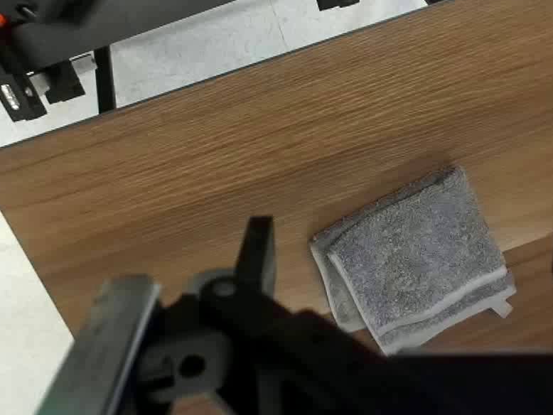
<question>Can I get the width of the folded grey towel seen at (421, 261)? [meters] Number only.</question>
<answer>0.195</answer>
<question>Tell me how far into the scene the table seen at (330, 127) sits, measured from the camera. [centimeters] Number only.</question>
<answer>51.9</answer>
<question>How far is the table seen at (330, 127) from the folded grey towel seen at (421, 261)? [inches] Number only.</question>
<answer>7.1</answer>
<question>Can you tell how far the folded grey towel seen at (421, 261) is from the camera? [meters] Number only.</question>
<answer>0.571</answer>
